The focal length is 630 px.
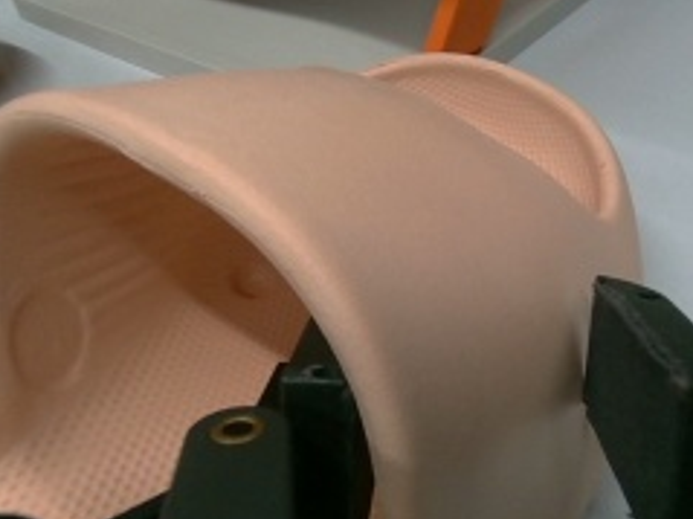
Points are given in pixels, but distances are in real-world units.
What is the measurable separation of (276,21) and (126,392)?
0.203 m

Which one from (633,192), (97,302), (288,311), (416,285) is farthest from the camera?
(633,192)

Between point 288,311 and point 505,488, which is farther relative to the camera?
point 288,311

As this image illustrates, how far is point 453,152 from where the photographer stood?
0.086 metres

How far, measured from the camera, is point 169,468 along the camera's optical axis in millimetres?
122

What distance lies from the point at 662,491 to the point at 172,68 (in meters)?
0.252

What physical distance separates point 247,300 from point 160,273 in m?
0.020

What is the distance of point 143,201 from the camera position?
0.124 m

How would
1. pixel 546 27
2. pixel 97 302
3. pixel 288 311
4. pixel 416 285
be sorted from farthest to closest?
1. pixel 546 27
2. pixel 288 311
3. pixel 97 302
4. pixel 416 285

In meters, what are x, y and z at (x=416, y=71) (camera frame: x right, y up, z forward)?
(0.020, 0.053, 0.177)

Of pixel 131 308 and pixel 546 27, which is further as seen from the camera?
pixel 546 27

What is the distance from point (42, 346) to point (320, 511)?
2.65 inches

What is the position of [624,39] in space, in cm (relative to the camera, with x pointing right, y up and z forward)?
(12.2, 9.7, 26.6)

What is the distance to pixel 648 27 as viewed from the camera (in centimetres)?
27.3

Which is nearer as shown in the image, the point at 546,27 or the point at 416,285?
the point at 416,285

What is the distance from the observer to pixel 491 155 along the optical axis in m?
0.092

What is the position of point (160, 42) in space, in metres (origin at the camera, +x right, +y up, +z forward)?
(-0.076, 0.091, 0.277)

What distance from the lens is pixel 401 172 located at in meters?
0.075

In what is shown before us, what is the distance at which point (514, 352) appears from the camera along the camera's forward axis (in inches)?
2.83

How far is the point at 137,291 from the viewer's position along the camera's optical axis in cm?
13.1

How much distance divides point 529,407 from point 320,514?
0.027 meters

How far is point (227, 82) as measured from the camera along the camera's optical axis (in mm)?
98

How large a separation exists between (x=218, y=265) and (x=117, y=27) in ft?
0.643
